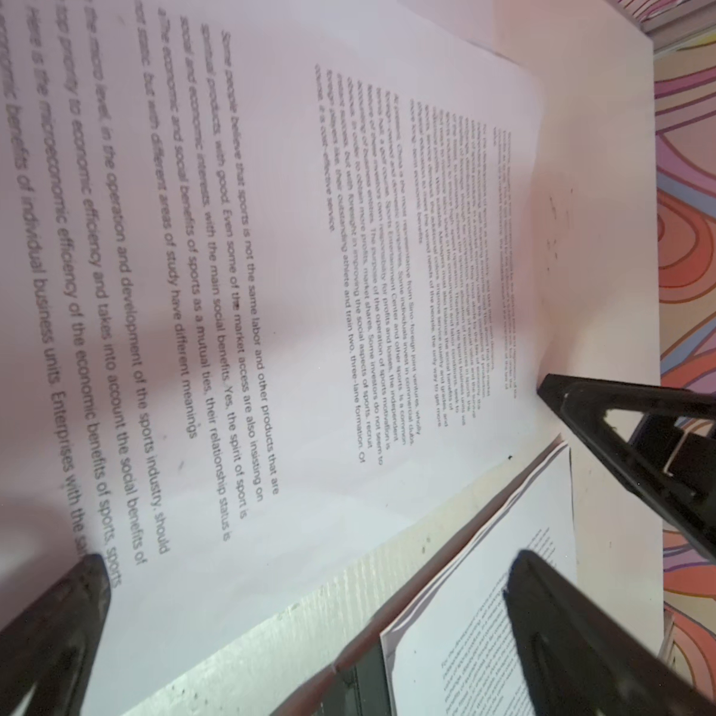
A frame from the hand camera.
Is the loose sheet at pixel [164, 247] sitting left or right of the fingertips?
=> Hmm, left.
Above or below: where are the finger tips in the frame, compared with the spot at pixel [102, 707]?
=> The finger tips appear above the spot at pixel [102, 707] in the frame.
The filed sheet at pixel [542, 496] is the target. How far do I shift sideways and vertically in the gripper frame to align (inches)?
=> Move 6.5 inches right and 4.7 inches down.
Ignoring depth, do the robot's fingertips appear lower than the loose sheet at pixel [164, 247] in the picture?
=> Yes.
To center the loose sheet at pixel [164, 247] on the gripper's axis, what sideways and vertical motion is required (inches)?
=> Move 1.5 inches left and 2.4 inches up.
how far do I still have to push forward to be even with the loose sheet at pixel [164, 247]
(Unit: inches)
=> I'd say 2.1 inches.
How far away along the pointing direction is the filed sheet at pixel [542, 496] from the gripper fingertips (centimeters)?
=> Approx. 14.2 centimeters.
